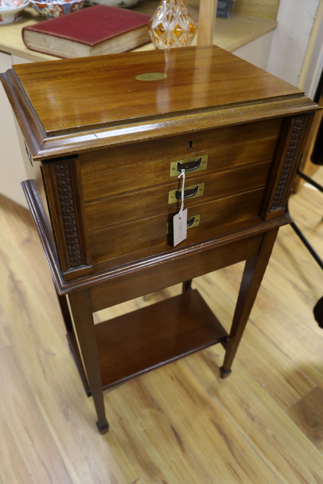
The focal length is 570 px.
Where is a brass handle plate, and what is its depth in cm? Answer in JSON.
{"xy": [187, 166], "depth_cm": 103.0}
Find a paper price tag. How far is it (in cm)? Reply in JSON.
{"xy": [180, 227], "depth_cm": 108.3}
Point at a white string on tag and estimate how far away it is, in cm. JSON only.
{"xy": [182, 191], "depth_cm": 103.9}
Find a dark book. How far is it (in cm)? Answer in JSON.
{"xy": [89, 33], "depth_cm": 132.1}
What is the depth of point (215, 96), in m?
1.017
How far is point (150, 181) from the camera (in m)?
1.012
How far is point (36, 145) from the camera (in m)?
0.899
